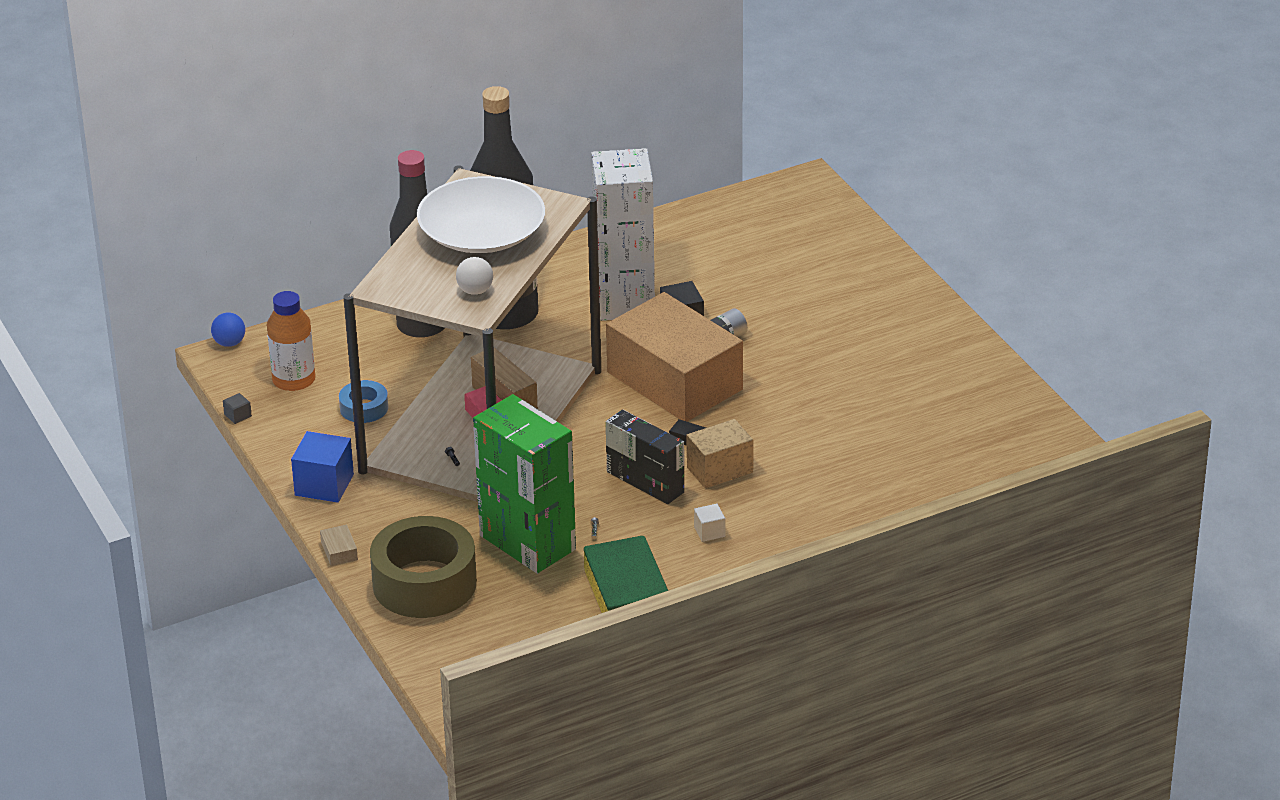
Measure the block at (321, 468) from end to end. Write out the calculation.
Physical size ≈ 7.1 cm
Edges: (317, 498), (327, 434)
Size in the image = √((327 - 317)² + (498 - 434)²) = 65 px
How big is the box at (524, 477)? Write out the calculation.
Physical size ≈ 18.4 cm
Edges: (520, 399), (530, 568)
Size in the image = √((530 - 520)² + (568 - 399)²) = 169 px
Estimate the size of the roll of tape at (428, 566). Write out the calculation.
Physical size ≈ 11.0 cm
Edges: (371, 570), (475, 563)
Size in the image = √((475 - 371)² + (570 - 563)²) = 104 px
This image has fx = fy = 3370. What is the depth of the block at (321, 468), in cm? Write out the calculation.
Depth = focal length × physical size / size in the image = 3370 × 7.1 / 65 = 368.1 cm
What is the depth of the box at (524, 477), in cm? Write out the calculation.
Depth = focal length × physical size / size in the image = 3370 × 18.4 / 169 = 366.9 cm
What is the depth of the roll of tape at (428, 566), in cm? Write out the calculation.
Depth = focal length × physical size / size in the image = 3370 × 11.0 / 104 = 356.4 cm
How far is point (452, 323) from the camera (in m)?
3.55
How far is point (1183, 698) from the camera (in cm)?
432.1
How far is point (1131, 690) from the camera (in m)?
3.75
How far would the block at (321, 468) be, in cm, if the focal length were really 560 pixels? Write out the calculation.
Depth = focal length × physical size / size in the image = 560 × 7.1 / 65 = 61.2 cm
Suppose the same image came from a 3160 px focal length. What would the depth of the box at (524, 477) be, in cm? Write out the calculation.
Depth = focal length × physical size / size in the image = 3160 × 18.4 / 169 = 344.0 cm
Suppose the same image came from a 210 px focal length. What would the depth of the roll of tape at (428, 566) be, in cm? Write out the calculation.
Depth = focal length × physical size / size in the image = 210 × 11.0 / 104 = 22.2 cm
